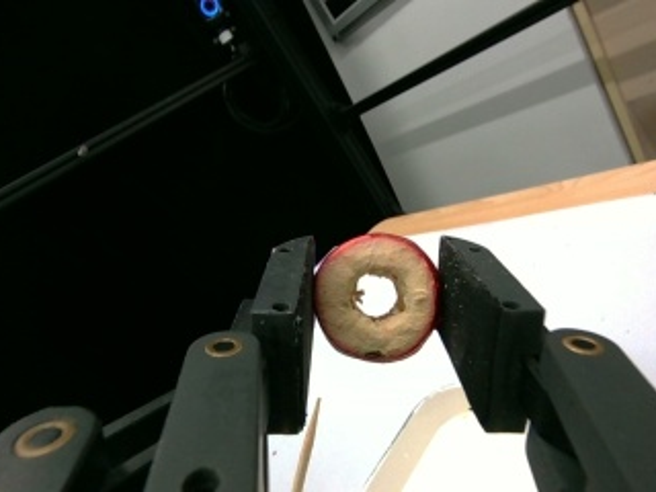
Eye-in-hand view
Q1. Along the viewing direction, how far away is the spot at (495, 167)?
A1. 158.9 cm, roughly.

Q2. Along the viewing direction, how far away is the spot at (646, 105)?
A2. 130.2 cm, roughly.

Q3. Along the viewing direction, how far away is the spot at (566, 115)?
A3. 135.3 cm, roughly.

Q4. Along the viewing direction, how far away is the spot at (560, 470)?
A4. 6.0 cm, roughly.

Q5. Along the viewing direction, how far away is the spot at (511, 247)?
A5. 38.1 cm, roughly.

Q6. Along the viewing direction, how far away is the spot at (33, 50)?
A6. 105.7 cm, roughly.

